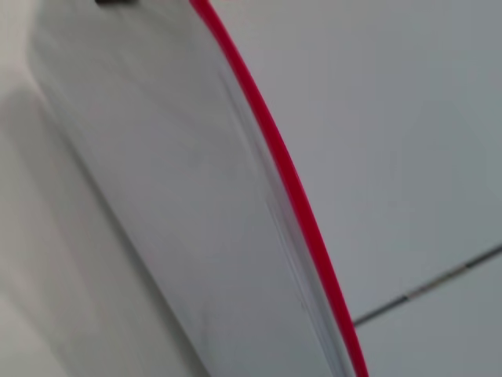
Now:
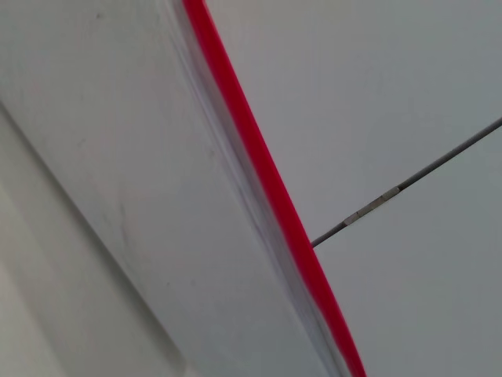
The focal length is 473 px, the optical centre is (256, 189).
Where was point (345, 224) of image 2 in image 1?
[406, 297]
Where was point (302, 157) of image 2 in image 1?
[363, 225]
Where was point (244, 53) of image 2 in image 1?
[306, 120]
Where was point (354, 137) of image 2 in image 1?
[418, 209]
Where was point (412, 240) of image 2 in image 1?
[481, 322]
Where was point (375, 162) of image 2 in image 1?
[441, 237]
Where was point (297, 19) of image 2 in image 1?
[361, 89]
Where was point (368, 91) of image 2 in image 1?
[434, 164]
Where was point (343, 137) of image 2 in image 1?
[407, 209]
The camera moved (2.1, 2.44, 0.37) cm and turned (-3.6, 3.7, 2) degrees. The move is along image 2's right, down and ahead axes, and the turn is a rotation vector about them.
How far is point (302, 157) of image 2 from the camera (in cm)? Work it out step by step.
Match in image 1: (363, 225)
Lens distortion: small
Without the rotation = (363, 225) rotated by (3.6, -3.7, -2) degrees = (332, 192)
Disparity in y = 192 - 157 = 35 px
Pixels from centre = 192 - 189 = 3 px
Depth = (focal length * move down - pixels from centre * move ahead) / disparity = (473 * 2.44 - 3 * 0.37) / 35 = (1154.12 - 1.11) / 35 = 1153.01 / 35 = 32.9 cm
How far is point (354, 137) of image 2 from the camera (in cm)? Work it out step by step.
Match in image 1: (418, 209)
Lens distortion: small
Without the rotation = (418, 209) rotated by (3.6, -3.7, -2) degrees = (385, 174)
Disparity in y = 174 - 137 = 37 px
Pixels from centre = 174 - 189 = -15 px
Depth = (focal length * move down - pixels from centre * move ahead) / disparity = (473 * 2.44 - (-15) * 0.37) / 37 = (1154.12 - (-5.55)) / 37 = 1159.67 / 37 = 31.3 cm
